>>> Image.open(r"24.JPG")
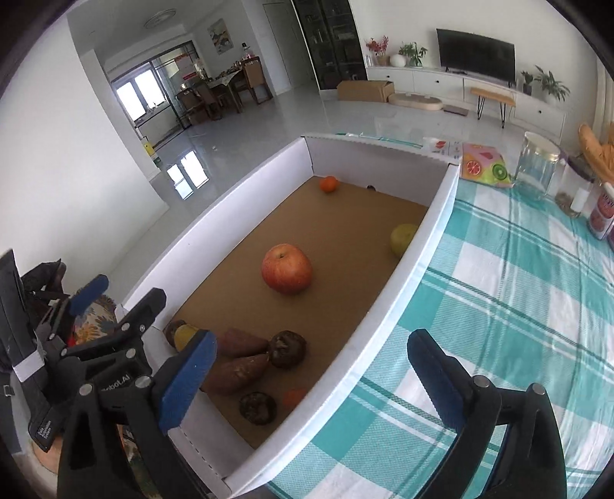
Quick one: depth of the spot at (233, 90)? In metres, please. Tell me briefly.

Maybe 3.06 meters.

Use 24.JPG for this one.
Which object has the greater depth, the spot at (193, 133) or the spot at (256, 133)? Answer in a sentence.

The spot at (193, 133) is the more distant one.

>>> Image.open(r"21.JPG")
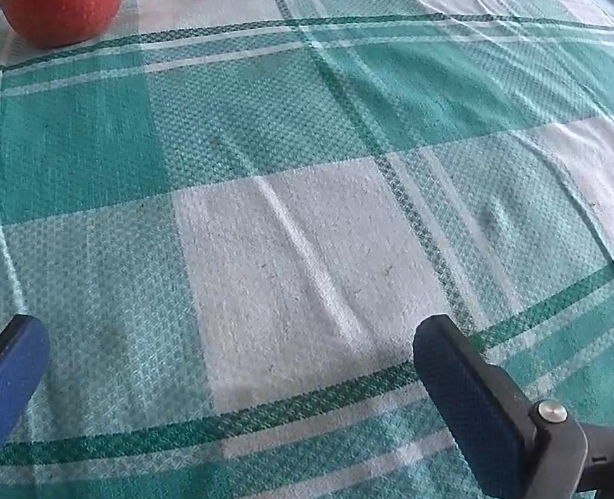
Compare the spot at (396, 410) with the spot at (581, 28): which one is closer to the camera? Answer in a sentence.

That would be the spot at (396, 410).

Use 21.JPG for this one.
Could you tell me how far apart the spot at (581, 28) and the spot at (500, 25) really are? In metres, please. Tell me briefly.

Just about 0.11 meters.

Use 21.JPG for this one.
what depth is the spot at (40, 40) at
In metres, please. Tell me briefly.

About 0.16 meters from the camera.

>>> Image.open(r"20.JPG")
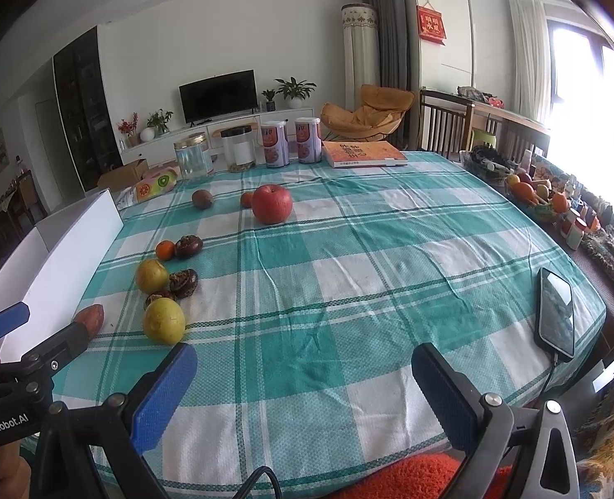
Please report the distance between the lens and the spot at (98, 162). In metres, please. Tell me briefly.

About 2.32 meters from the camera.

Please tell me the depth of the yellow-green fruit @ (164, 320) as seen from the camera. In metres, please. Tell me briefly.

About 0.22 meters.

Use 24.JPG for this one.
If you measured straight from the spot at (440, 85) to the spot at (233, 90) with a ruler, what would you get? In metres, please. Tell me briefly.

~3.21 meters

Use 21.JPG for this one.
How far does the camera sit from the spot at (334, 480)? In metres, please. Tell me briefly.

0.10 meters or so.

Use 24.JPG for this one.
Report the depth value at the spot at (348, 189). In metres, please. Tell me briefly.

0.44 meters.

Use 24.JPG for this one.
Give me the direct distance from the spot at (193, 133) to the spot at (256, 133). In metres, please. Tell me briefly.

About 1.93 meters, straight-line.

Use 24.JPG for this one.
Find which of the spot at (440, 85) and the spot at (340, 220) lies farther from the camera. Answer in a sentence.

I'd go with the spot at (440, 85).

